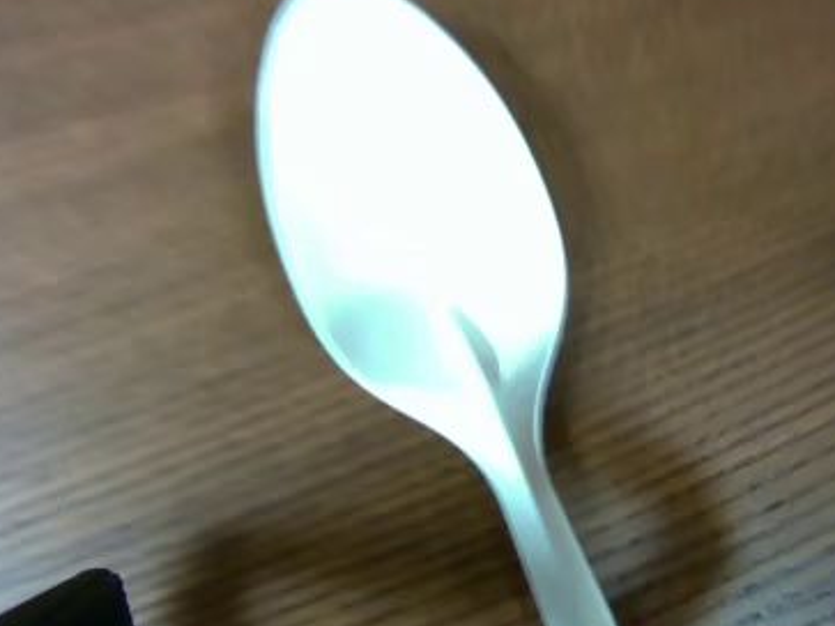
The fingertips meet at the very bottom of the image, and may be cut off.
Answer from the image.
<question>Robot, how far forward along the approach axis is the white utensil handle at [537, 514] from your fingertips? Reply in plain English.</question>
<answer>The fingertips would draw level with the white utensil handle at [537, 514] after a forward move of 1.4 centimetres.</answer>
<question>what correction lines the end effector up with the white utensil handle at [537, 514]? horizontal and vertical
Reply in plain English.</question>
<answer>To point right at the white utensil handle at [537, 514], I need to shift 0.6 centimetres right and 0.5 centimetres up.</answer>
